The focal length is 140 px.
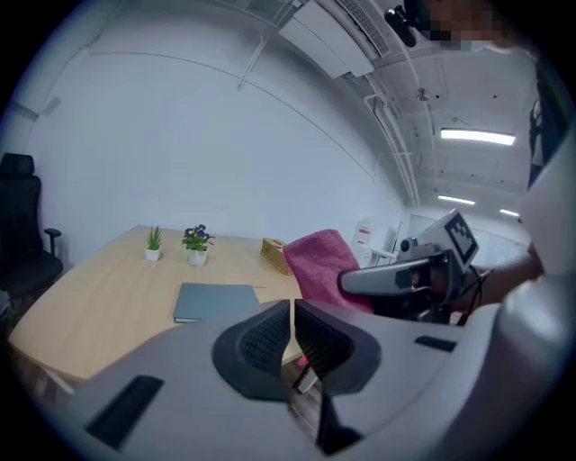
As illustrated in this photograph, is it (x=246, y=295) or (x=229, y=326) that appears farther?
(x=246, y=295)

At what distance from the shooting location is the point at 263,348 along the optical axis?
0.07 m

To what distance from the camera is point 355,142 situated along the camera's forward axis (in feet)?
5.92

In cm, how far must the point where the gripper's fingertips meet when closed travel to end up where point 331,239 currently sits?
7.4

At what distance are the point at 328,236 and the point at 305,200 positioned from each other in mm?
1401

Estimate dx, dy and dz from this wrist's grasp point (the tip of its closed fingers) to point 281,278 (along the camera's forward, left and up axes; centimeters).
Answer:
(46.4, 3.9, -15.8)

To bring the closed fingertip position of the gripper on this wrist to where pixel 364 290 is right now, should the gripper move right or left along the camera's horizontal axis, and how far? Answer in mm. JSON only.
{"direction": "right", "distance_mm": 72}

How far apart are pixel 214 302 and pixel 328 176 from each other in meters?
1.73

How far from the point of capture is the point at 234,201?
109.6 cm

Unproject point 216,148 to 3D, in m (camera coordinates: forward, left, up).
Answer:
(0.918, 0.578, 0.666)

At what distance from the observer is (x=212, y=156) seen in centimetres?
92.0

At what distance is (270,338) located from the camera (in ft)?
0.25

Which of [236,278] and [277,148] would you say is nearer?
[236,278]

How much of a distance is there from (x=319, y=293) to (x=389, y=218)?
3.85m

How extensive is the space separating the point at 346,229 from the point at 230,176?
1755mm

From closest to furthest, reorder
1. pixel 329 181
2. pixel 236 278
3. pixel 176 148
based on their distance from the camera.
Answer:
pixel 236 278, pixel 176 148, pixel 329 181

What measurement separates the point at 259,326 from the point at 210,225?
3.761ft

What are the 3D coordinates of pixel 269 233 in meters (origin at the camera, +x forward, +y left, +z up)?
(1.336, 0.186, -0.030)

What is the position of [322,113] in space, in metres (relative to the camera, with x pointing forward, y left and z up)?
(1.374, -0.435, 1.480)

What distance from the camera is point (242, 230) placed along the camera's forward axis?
1.18 m

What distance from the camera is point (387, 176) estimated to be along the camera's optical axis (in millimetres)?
2605

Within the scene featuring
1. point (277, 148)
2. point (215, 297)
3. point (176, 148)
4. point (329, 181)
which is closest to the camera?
point (215, 297)

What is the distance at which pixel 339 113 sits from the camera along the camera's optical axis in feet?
4.99

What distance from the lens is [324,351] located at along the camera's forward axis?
67 mm

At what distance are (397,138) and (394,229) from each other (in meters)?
2.62

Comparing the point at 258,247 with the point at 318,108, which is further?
the point at 318,108

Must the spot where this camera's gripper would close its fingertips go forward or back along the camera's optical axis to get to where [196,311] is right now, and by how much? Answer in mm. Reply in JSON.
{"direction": "forward", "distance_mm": 148}
